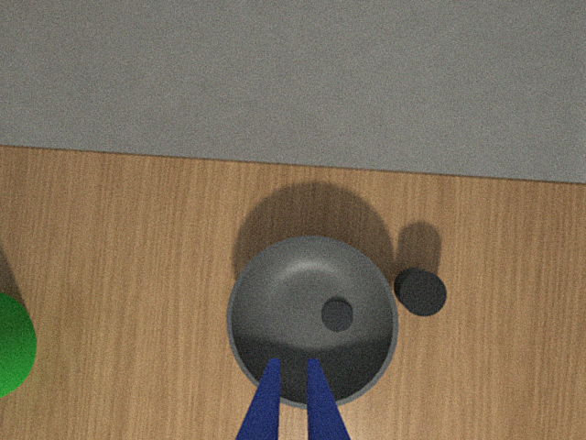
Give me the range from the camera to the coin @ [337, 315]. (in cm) 22.6 centimeters
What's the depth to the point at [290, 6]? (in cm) 113.8 centimeters
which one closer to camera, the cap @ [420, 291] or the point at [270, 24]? the cap @ [420, 291]
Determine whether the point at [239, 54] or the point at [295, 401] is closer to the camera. the point at [295, 401]
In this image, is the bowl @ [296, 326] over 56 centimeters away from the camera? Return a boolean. false
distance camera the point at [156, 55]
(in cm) 118.1 centimeters
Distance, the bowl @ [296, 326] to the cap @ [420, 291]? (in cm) 7.9 centimeters
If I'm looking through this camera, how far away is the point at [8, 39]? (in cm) 124.1 centimeters
